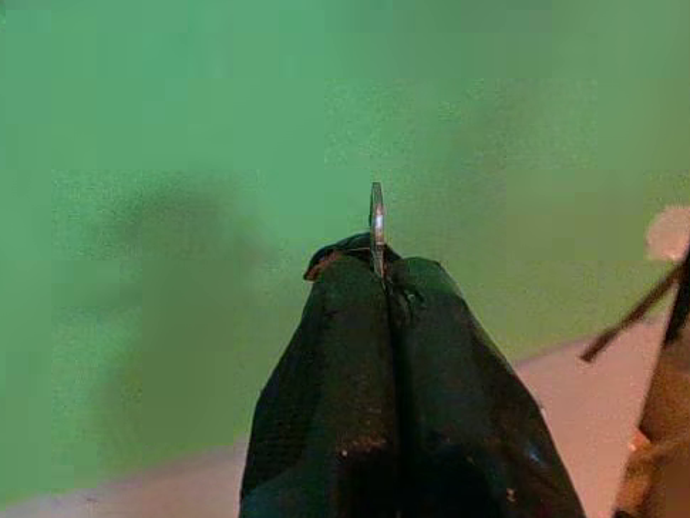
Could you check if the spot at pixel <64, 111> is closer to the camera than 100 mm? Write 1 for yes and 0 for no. 0
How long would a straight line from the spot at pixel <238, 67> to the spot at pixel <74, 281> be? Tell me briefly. Approximately 134 mm.
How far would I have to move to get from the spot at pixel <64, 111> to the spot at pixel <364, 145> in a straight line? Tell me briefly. About 145 mm.
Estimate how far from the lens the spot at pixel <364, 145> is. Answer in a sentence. I'd estimate 306 mm.
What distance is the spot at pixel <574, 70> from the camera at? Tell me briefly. Around 332 mm.
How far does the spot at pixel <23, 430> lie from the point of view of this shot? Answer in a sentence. Its depth is about 322 mm.
